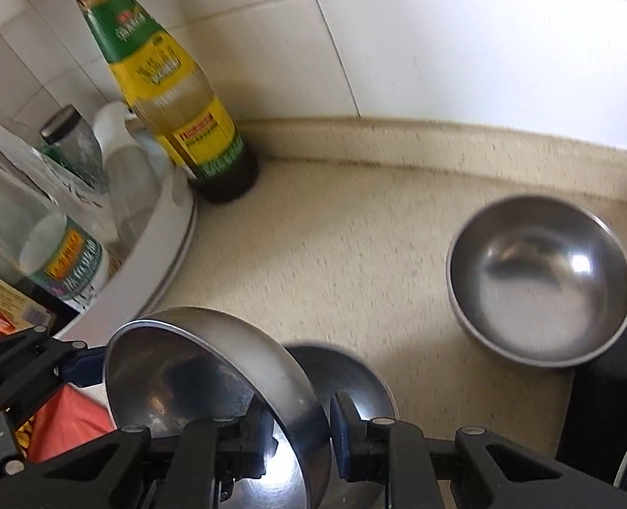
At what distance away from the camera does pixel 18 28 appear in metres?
0.375

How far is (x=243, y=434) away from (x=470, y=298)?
0.576 feet

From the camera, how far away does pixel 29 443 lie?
0.313 metres

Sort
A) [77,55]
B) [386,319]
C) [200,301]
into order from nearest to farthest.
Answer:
1. [386,319]
2. [200,301]
3. [77,55]

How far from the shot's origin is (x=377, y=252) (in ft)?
1.052

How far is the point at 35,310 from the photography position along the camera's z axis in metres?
0.312

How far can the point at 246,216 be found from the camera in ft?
1.294

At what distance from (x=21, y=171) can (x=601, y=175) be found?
44.9 centimetres

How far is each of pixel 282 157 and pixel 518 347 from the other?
29.8cm

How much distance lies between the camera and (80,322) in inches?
12.19

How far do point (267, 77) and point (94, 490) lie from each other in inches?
14.32

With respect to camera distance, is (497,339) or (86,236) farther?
(86,236)

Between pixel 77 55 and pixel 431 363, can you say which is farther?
pixel 77 55

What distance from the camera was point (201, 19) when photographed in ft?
1.041

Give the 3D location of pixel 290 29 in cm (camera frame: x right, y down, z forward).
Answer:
(-1.7, -18.4, 30.0)

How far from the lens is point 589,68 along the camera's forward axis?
216mm

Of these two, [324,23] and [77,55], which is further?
[77,55]

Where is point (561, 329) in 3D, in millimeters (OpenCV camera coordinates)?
(148, 40, 212)

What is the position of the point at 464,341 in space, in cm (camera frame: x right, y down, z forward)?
(10.0, 5.5, 25.6)

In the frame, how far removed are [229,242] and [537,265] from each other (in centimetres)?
26.5

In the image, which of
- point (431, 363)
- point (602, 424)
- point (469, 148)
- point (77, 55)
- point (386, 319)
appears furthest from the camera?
point (77, 55)

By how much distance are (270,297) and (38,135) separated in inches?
14.94

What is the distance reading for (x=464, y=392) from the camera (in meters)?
0.237
